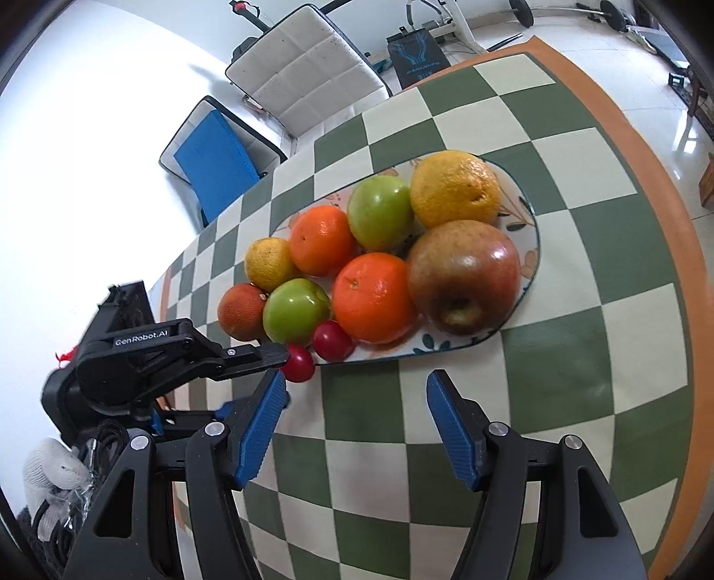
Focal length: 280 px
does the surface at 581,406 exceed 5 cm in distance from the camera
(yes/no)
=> Yes
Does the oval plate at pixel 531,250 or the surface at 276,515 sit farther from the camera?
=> The surface at 276,515
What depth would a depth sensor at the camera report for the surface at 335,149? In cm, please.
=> 29.7 cm
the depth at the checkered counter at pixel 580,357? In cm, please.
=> 12.9 cm
